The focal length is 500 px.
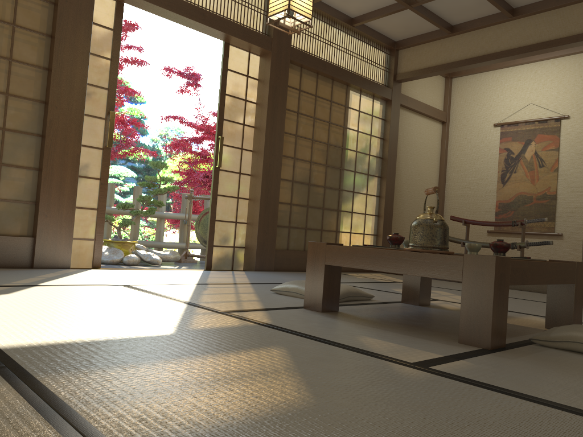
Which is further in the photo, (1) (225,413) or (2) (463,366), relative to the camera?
(2) (463,366)

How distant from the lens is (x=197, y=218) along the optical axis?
715 cm

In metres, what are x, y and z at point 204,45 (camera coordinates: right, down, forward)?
(-1.99, -3.95, 11.50)

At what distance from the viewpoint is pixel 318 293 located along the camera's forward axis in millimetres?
2543

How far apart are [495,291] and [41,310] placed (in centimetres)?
175

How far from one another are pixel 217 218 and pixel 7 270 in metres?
2.01

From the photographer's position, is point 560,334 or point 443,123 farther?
point 443,123

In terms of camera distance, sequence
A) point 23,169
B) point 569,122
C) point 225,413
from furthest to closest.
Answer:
point 569,122, point 23,169, point 225,413

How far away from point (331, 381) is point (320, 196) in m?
4.53

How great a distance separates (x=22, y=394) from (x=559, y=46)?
221 inches

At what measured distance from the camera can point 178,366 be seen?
1.34m

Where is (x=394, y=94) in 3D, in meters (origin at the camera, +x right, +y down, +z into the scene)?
(1.34, -1.61, 6.54)

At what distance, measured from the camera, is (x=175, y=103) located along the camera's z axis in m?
11.2

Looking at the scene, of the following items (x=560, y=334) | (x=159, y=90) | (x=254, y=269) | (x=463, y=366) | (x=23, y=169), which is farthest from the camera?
(x=159, y=90)

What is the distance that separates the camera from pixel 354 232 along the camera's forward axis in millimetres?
6207

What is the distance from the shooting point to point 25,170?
12.0ft

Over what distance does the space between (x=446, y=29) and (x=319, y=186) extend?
92.7 inches

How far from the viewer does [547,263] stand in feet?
7.32

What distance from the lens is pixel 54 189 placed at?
3727 mm

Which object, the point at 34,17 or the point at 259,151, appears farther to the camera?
the point at 259,151

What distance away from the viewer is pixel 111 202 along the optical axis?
6.85 m

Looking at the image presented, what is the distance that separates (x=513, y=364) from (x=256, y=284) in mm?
2265

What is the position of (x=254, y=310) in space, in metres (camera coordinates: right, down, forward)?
(-0.18, 0.44, 2.41)
